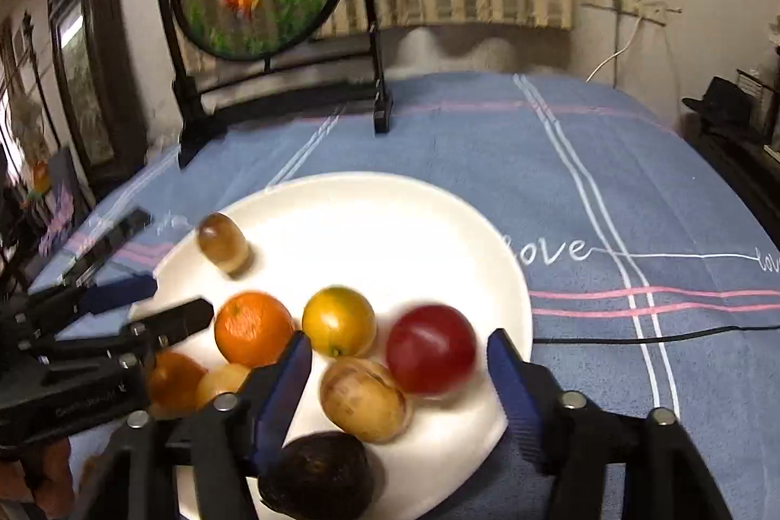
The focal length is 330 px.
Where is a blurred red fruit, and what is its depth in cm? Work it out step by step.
Location: (430, 349)
Endpoints: (385, 350), (477, 350)
Span in the image = 477 - 385 = 92 px
True span ~ 3.6 cm
Distance from the camera = focal length * true span / span in the image = 330 * 3.6 / 92 = 12.9 cm
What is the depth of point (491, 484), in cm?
11.4
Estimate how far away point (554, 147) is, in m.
0.31
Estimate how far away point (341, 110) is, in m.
0.50
